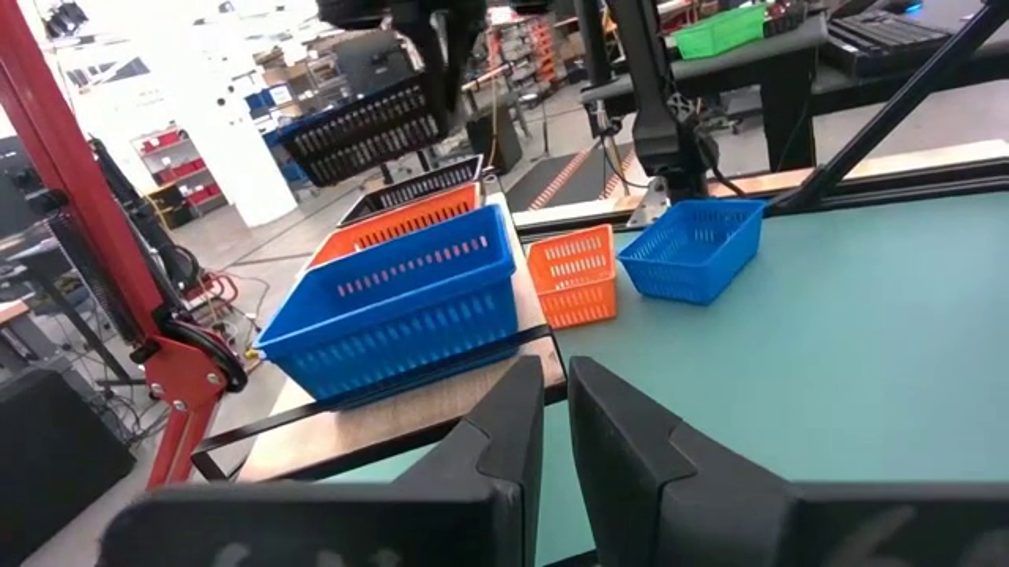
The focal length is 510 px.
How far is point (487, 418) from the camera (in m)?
0.076
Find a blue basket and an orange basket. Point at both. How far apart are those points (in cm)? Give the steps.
Blue basket: pixel (691, 251), depth ≈ 63.5 cm
Orange basket: pixel (573, 262), depth ≈ 67.9 cm
Offset in the image plane ≈ 14.3 cm
Depth offset = 67.9 − 63.5 = 4.4 cm
Total distance = √(offset in the image plane² + depth offset²) = √(14.3² + 4.4²) = 15.0 cm
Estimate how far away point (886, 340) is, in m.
0.410
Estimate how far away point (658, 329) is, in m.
0.526
